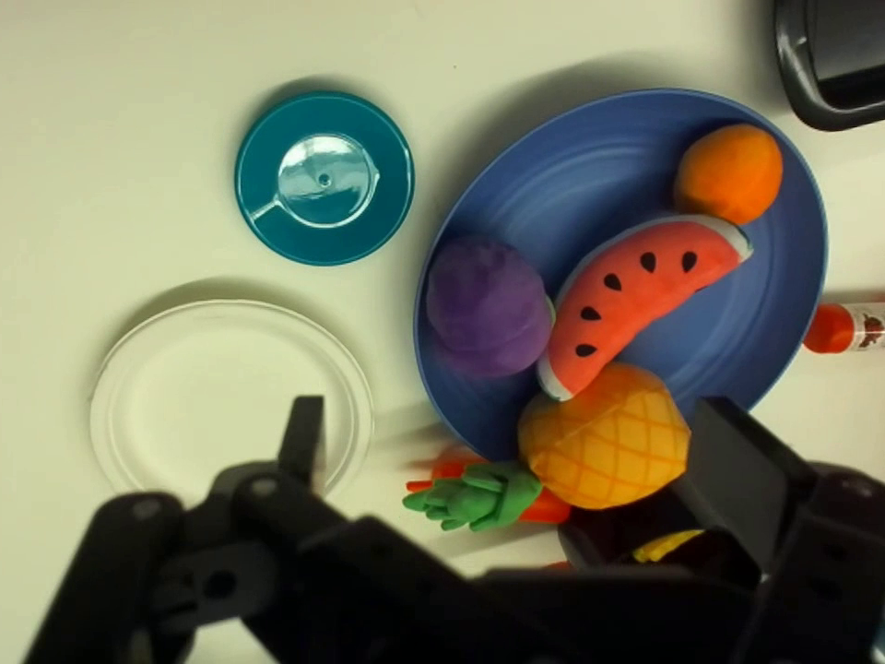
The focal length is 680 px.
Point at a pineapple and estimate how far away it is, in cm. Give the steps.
Location: (607, 437)
Endpoints: (533, 473), (677, 408)
Size in the image = sqrt((677 - 533)^2 + (473 - 408)^2) = 158 px
Physical size: about 9.5 cm
Distance = focal length * physical size / size in the image = 680 * 9.5 / 158 = 40.9 cm
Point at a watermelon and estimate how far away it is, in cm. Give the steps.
Location: (639, 301)
Endpoints: (539, 359), (716, 217)
Size in the image = sqrt((716 - 539)^2 + (359 - 217)^2) = 227 px
Physical size: about 12.4 cm
Distance = focal length * physical size / size in the image = 680 * 12.4 / 227 = 37.1 cm
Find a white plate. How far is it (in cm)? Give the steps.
Location: (213, 397)
Endpoints: (91, 409), (368, 389)
Size in the image = sqrt((368 - 91)^2 + (409 - 389)^2) = 278 px
Physical size: about 17.3 cm
Distance = focal length * physical size / size in the image = 680 * 17.3 / 278 = 42.3 cm
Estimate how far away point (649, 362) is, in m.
0.464
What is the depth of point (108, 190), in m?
0.376
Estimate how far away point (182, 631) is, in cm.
11.2
